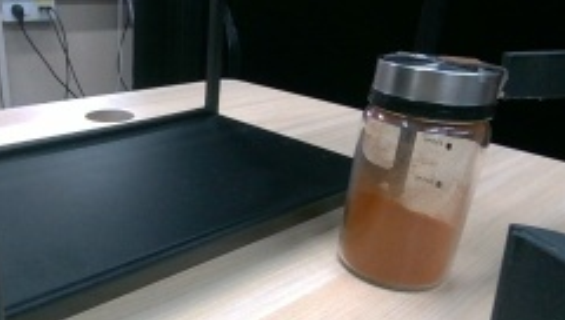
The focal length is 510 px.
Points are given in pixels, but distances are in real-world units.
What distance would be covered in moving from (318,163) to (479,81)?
19.1 cm

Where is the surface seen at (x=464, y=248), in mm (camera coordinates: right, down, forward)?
(112, 56, 334)

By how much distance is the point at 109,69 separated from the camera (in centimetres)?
178.9

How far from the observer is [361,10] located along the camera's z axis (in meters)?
1.224

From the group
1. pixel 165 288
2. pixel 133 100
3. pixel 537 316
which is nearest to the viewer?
pixel 537 316

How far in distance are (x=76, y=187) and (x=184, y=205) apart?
7.7 centimetres

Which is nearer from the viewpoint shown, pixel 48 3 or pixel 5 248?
pixel 5 248

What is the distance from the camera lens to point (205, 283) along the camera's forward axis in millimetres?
256

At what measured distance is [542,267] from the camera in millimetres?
90

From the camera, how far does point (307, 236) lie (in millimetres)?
319

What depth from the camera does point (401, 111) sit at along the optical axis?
23.3cm

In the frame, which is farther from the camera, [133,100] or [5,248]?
[133,100]

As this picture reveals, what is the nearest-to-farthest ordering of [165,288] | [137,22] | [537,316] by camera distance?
[537,316], [165,288], [137,22]

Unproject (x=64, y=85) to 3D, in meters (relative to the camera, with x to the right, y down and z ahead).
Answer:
(-0.742, -0.256, 1.682)

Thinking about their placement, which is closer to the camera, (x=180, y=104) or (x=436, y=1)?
(x=436, y=1)

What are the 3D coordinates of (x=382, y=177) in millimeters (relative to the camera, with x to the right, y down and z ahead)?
(46, 9, 250)

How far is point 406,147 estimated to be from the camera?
0.240 metres

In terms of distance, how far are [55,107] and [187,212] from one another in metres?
0.308

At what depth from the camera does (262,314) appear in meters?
0.239

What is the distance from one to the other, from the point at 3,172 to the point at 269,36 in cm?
114.9

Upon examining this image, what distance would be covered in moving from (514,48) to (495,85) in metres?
0.875

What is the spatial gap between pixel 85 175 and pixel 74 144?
62mm

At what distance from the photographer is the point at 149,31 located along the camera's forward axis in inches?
58.41
